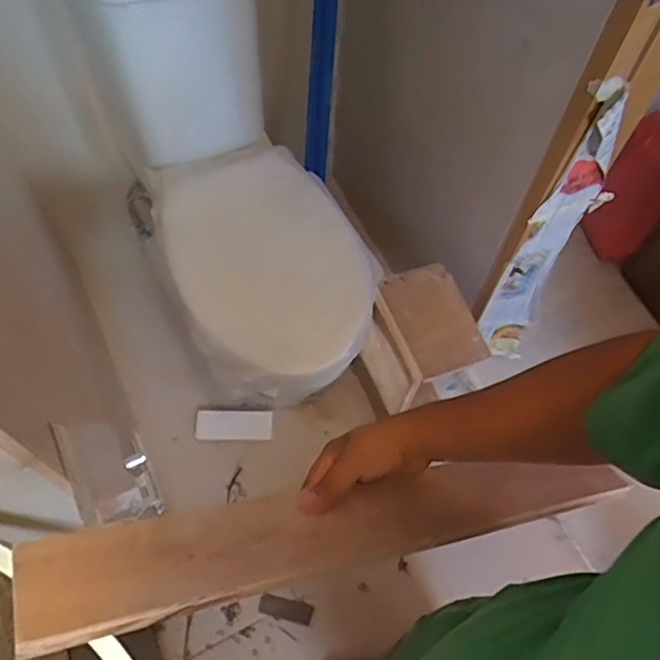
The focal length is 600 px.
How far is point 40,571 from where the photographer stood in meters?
0.44

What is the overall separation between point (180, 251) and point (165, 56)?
1.219 feet

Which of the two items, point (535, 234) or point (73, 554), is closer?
point (73, 554)

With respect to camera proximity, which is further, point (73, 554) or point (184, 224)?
point (184, 224)

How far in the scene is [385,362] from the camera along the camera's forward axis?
1.26 m

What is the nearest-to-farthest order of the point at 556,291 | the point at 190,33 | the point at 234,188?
the point at 190,33
the point at 234,188
the point at 556,291

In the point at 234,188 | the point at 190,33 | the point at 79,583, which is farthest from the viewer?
the point at 234,188

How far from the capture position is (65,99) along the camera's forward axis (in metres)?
1.28

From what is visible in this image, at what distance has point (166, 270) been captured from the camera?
3.833 ft

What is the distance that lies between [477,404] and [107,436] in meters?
0.45

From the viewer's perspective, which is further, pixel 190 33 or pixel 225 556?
pixel 190 33

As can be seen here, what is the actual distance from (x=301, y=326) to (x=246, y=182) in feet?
1.05

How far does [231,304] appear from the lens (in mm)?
1157

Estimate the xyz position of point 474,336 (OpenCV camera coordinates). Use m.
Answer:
(0.278, 0.013, 1.157)

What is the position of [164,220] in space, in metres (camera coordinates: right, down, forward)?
(-0.331, -0.220, 1.205)

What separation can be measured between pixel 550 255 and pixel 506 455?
2.562 ft

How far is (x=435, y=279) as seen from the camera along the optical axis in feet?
4.02

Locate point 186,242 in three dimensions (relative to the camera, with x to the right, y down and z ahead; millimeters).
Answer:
(-278, -170, 1168)

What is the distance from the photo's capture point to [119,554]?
0.47 metres

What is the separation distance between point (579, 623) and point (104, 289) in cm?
156.5

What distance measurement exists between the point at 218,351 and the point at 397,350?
349mm

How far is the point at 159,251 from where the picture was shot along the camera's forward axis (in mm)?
1217

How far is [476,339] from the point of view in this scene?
1.15 metres
